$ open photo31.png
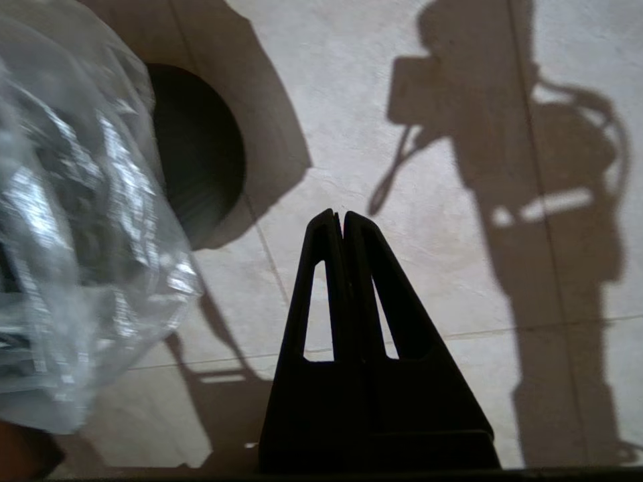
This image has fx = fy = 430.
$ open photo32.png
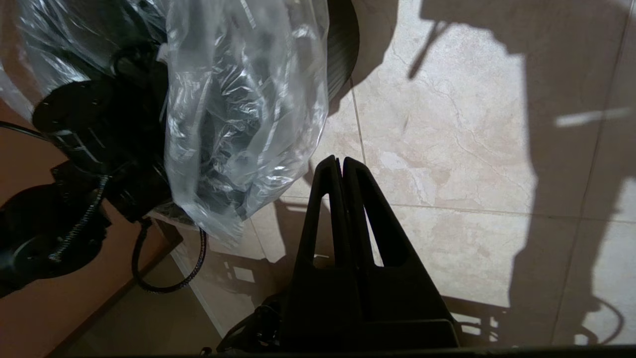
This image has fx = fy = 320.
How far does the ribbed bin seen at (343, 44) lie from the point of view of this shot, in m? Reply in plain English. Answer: From the look of it, the ribbed bin seen at (343, 44) is 0.387 metres from the camera.
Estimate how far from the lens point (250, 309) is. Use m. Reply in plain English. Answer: In camera coordinates, point (250, 309) has a depth of 1.015 metres.
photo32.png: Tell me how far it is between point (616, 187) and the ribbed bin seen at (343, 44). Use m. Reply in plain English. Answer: Going straight from point (616, 187) to the ribbed bin seen at (343, 44) covers 0.388 metres.
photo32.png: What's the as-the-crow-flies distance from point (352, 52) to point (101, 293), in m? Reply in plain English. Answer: Measured point to point, point (352, 52) and point (101, 293) are 0.790 metres apart.
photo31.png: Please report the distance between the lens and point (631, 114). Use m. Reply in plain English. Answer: Point (631, 114) is at a depth of 0.370 metres.
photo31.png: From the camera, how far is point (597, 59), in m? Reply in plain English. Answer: Point (597, 59) is at a depth of 0.361 metres.
